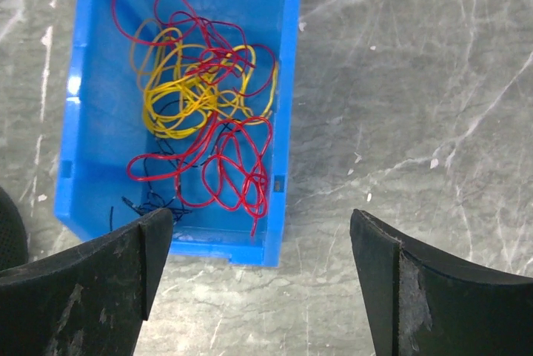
* **hand lateral shift for the blue bin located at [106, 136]:** left by 12.2 cm
* **the blue bin distance from lens:** 24.4 cm
